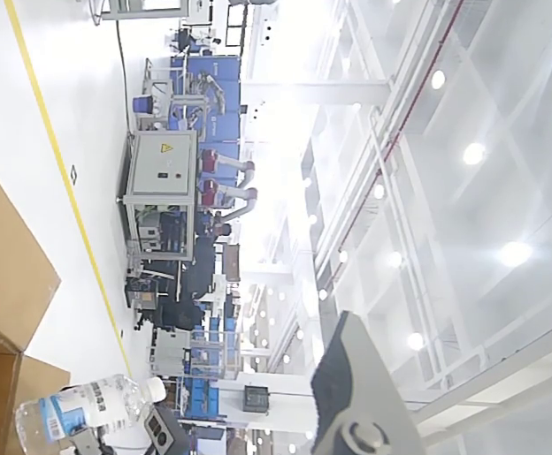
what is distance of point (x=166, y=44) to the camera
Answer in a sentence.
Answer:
In camera coordinates, point (x=166, y=44) has a depth of 21.1 feet.
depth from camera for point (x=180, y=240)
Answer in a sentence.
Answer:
The distance from the camera to point (x=180, y=240) is 18.0 feet.
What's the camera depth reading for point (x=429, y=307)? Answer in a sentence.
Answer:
In camera coordinates, point (x=429, y=307) has a depth of 20.5 feet.
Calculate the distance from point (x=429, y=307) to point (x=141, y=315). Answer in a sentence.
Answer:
Taking depth into account, point (x=429, y=307) and point (x=141, y=315) are 12.8 feet apart.
